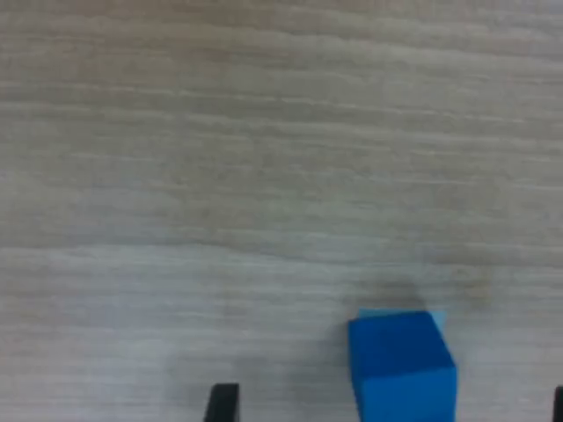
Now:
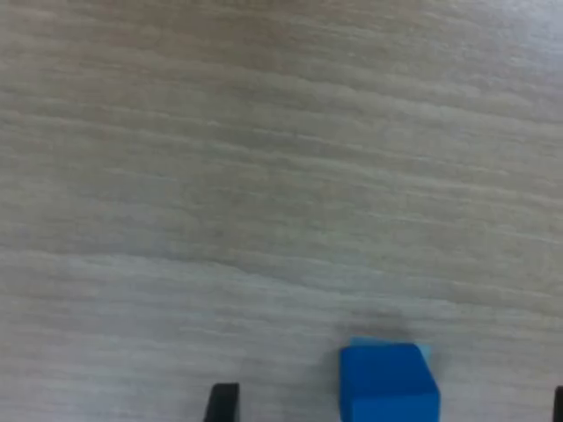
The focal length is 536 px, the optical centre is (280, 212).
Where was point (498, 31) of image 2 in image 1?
out of view
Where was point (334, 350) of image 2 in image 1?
[342, 323]
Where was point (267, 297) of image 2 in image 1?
[266, 276]
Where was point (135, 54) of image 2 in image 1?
[87, 21]
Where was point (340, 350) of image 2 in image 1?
[348, 323]
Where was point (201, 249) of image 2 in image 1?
[189, 231]
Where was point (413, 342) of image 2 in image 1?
[425, 309]
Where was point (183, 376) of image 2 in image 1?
[186, 362]
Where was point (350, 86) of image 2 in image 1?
[338, 36]
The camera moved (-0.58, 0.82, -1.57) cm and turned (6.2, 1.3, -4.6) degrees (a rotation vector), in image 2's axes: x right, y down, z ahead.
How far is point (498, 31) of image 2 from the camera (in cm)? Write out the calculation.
Same point in image 1: out of view, so can't triangulate
Estimated depth: about 14.8 cm
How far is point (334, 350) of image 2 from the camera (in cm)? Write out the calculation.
Same point in image 1: (342, 323)
Lens distortion: small
Without the rotation = (342, 323) rotated by (-6.2, -1.3, 4.6) degrees = (320, 389)
Disparity in y = 389 - 350 = 39 px
Pixels from centre = 389 - 212 = 177 px
Depth = (focal length * move down - pixels from centre * move ahead) / disparity = (536 * 0.82 - 177 * (-1.57)) / 39 = (439.52 - (-277.89)) / 39 = 717.41 / 39 = 18.4 cm
